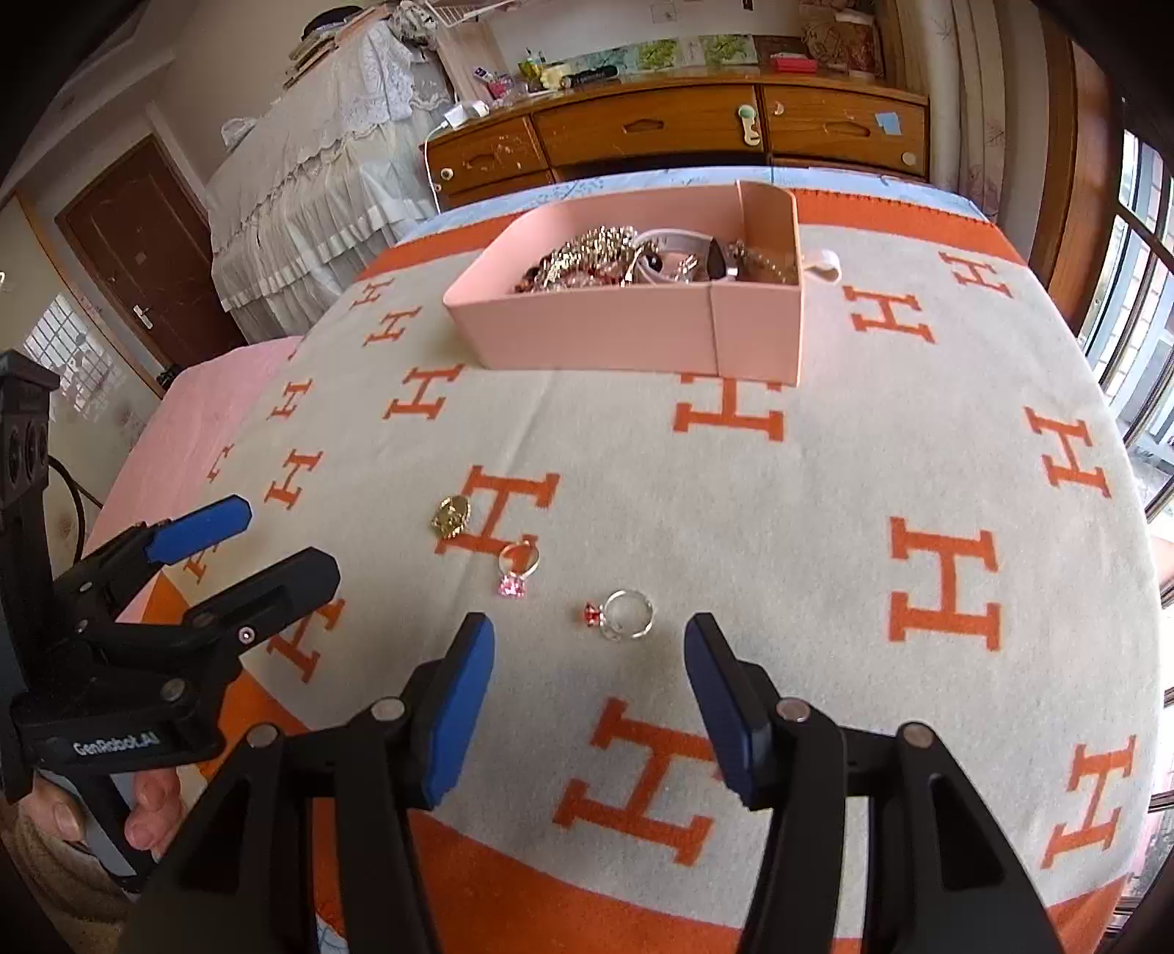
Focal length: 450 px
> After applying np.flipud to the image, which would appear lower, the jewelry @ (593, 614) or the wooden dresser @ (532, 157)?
the wooden dresser
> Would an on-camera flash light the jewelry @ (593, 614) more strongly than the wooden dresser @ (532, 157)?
yes
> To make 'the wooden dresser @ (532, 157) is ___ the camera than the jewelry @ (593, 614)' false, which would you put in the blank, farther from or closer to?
closer to
